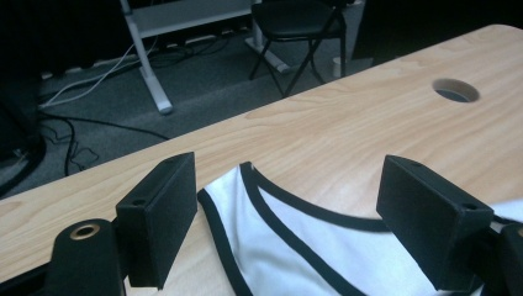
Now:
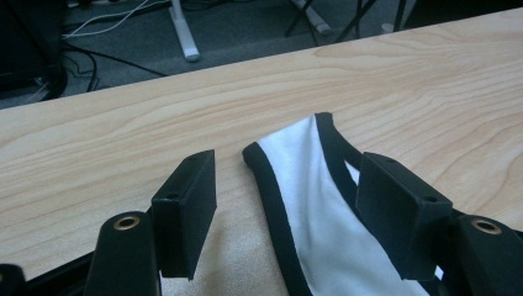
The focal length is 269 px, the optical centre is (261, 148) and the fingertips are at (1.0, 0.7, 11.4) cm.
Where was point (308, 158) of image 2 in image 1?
[236, 194]
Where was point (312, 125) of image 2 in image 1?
[238, 172]
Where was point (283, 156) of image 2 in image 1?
[222, 194]
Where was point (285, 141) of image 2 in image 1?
[223, 184]
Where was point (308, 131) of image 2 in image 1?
[236, 176]
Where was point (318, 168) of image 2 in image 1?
[243, 199]
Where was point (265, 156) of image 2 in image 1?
[210, 198]
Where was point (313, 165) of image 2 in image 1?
[238, 199]
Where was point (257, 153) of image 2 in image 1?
[205, 197]
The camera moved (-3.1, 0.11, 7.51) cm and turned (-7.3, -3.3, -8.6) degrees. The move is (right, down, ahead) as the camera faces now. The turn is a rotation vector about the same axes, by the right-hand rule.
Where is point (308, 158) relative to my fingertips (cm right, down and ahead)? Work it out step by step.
Same point in image 1: (236, 194)
Lens distortion: small
With the camera's turn undone = (236, 194) rotated by (7.3, 3.3, 8.6) degrees = (248, 156)
Shift in x = 248 − 308 = -60 px
Pixels from centre = 248 − 261 = -13 px
Depth = (focal length × move right − pixels from centre × move ahead) ÷ shift = (269 × (-3.1) − (-13) × 7.51) ÷ (-60) = (-833.9 − (-97.63)) ÷ (-60) = -736.27 ÷ (-60) = 12.3 cm
Right of the camera = (x − centre x) × depth ÷ focal length = (308 − 261) × 12.3 ÷ 269 = 2.1 cm
Down from the camera = (y − centre y) × depth ÷ focal length = (158 − 148) × 12.3 ÷ 269 = 0.5 cm
From the fingertips = (right, down, depth) − fingertips = (2.1, 0.5, 12.3) − (1.0, 0.7, 11.4) = (1.1, -0.2, 0.9) cm
Between the fingers? maybe
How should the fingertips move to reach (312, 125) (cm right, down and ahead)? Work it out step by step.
Same point in image 1: (238, 172)
Lens distortion: small
With the camera's turn undone = (238, 172) rotated by (7.3, 3.3, 8.6) degrees = (253, 135)
Shift in x = 253 − 312 = -59 px
Pixels from centre = 253 − 261 = -8 px
Depth = (focal length × move right − pixels from centre × move ahead) ÷ shift = (269 × (-3.1) − (-8) × 7.51) ÷ (-59) = (-833.9 − (-60.08)) ÷ (-59) = -773.82 ÷ (-59) = 13.1 cm
Right of the camera = (x − centre x) × depth ÷ focal length = (312 − 261) × 13.1 ÷ 269 = 2.5 cm
Down from the camera = (y − centre y) × depth ÷ focal length = (125 − 148) × 13.1 ÷ 269 = -1.1 cm
From the fingertips = (right, down, depth) − fingertips = (2.5, -1.1, 13.1) − (1.0, 0.7, 11.4) = (1.5, -1.8, 1.7) cm
Between the fingers? no
